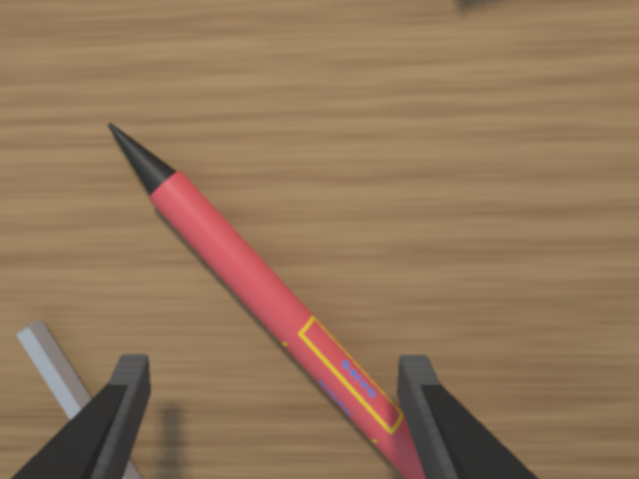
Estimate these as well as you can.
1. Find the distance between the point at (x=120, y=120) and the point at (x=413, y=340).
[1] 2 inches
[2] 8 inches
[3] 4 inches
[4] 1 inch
3
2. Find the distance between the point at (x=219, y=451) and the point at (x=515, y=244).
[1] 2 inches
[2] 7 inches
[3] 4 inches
3
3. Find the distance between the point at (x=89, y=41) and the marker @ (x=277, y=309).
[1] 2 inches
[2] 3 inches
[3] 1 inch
2
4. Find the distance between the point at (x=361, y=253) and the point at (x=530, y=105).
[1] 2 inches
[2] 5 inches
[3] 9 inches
1
